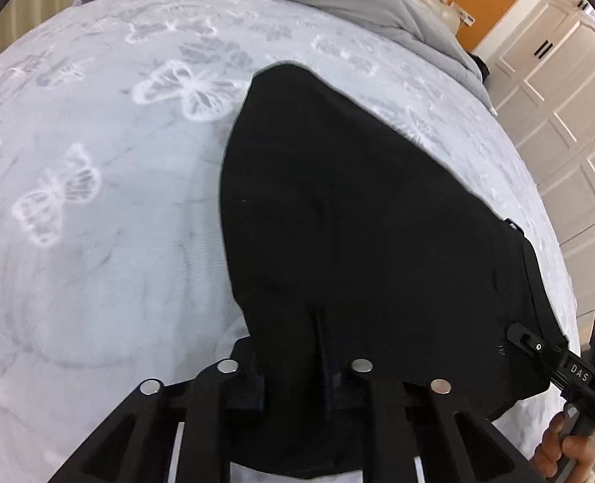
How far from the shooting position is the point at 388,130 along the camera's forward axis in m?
0.196

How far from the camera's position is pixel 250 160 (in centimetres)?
14.6

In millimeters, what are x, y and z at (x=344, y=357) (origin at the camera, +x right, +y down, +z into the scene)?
(18, 43, 88)

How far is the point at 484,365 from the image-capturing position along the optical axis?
0.149 m

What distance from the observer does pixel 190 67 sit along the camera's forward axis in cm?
20.4

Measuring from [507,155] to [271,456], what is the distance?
840 millimetres

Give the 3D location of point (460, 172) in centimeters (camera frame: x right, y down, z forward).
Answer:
(22.4, -9.9, 29.6)

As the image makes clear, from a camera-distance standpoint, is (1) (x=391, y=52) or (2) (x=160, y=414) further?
(1) (x=391, y=52)

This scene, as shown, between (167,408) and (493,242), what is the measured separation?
28.6 cm

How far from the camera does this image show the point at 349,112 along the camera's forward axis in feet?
0.601

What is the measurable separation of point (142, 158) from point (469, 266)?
0.869 feet

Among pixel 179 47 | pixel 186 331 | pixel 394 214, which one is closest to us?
pixel 186 331

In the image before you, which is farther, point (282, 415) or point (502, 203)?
point (502, 203)

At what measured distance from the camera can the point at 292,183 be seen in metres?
0.150

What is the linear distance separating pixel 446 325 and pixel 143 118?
271 millimetres

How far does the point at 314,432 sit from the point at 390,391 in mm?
47

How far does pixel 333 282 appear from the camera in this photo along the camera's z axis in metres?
0.138

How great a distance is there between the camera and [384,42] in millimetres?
580

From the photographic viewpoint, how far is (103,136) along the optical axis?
0.137 metres

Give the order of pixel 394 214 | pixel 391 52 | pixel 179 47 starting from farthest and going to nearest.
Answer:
pixel 391 52
pixel 179 47
pixel 394 214

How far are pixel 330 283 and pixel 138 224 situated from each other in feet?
0.365

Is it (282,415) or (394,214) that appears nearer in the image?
(282,415)

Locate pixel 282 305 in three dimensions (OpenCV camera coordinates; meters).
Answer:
(-0.007, 0.029, 0.114)
